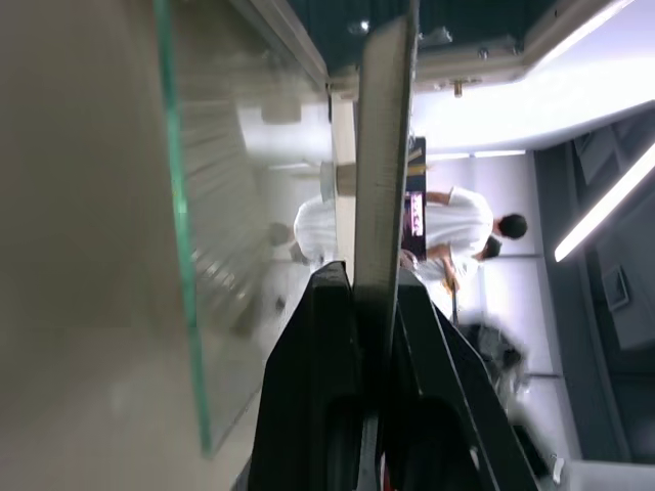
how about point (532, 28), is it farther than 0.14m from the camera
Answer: Yes.
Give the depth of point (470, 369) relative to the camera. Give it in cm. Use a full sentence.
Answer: Relative to the camera, point (470, 369) sits at a depth of 6.3cm.
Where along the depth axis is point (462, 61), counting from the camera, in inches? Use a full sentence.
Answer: Relative to the camera, point (462, 61) sits at a depth of 11.9in.
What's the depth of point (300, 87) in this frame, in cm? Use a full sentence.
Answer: The distance between the lens and point (300, 87) is 25.6cm.
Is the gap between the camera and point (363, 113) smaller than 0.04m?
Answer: No.
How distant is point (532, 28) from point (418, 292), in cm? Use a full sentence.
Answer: The Euclidean distance from point (418, 292) to point (532, 28) measures 29.2cm.
